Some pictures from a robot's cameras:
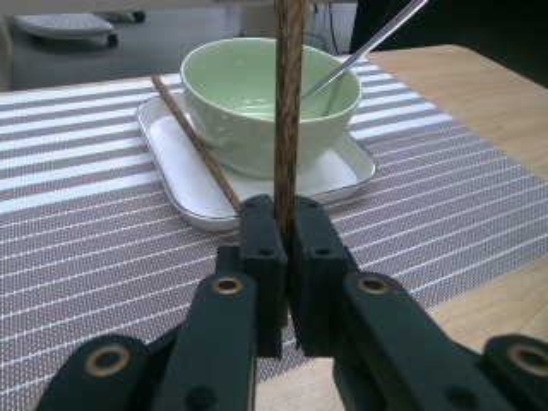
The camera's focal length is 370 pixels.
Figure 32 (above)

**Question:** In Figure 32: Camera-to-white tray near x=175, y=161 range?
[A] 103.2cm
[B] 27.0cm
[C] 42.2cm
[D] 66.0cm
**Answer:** B

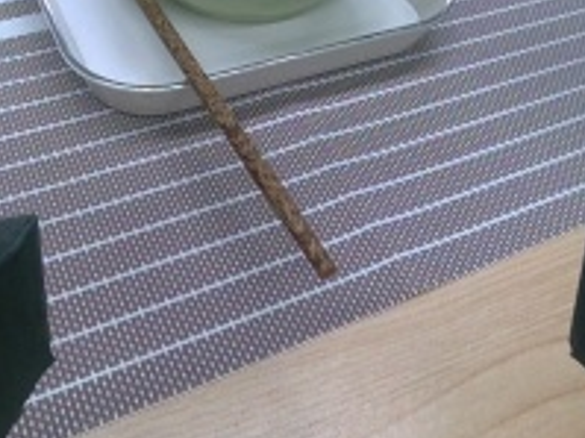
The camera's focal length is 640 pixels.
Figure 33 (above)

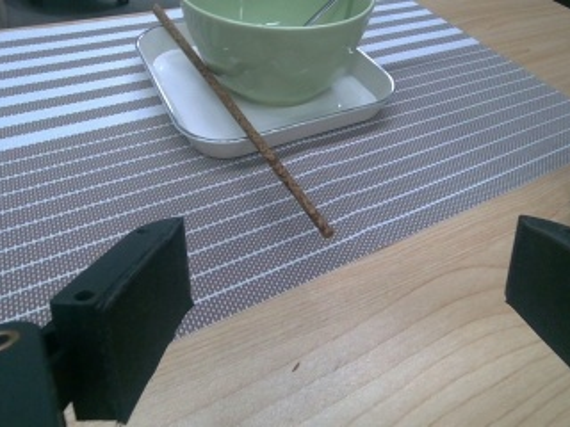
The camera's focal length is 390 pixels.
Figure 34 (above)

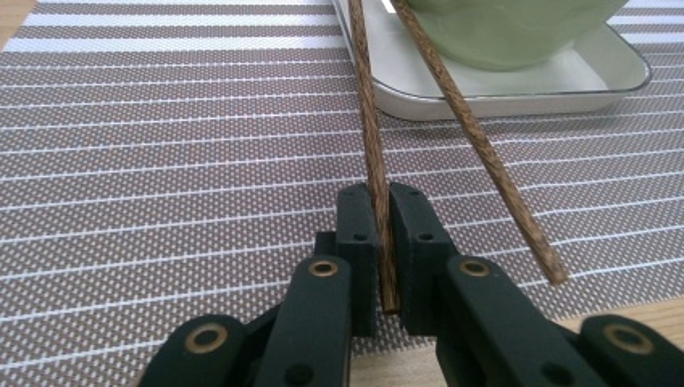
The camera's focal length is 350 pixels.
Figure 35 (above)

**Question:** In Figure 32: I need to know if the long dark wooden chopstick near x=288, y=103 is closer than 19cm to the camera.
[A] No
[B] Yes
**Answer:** B

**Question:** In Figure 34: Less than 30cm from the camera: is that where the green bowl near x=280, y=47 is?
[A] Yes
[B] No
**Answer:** A

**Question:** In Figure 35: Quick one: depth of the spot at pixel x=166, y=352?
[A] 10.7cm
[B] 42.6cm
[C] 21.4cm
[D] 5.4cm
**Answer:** D

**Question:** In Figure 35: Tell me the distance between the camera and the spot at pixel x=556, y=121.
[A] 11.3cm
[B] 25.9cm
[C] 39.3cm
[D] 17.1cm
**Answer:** D

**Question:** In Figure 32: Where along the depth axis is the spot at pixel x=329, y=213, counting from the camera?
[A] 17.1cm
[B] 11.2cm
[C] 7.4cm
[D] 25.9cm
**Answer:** D

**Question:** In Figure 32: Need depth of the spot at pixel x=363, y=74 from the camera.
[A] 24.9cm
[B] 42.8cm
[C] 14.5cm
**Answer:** B

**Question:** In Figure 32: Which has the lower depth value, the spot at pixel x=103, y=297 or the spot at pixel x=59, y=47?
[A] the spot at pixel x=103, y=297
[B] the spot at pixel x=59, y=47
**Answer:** A

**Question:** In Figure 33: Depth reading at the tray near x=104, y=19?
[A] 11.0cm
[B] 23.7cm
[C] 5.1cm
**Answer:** B

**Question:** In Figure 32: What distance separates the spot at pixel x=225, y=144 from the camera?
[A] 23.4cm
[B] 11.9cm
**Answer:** A

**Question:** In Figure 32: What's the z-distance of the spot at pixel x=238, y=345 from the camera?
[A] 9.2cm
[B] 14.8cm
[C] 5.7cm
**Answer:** C

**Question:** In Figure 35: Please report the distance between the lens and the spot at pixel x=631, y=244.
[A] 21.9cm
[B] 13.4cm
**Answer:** B

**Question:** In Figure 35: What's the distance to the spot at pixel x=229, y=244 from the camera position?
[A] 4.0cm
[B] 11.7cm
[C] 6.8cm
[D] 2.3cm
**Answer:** B

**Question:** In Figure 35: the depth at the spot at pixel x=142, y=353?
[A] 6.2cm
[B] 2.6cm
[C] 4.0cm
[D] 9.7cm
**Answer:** D

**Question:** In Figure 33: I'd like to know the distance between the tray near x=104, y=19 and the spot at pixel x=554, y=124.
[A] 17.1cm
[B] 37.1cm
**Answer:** A

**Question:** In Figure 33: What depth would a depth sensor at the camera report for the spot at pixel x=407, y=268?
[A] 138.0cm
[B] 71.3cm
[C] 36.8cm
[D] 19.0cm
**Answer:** D

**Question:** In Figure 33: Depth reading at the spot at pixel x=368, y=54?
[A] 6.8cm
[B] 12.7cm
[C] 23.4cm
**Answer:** C

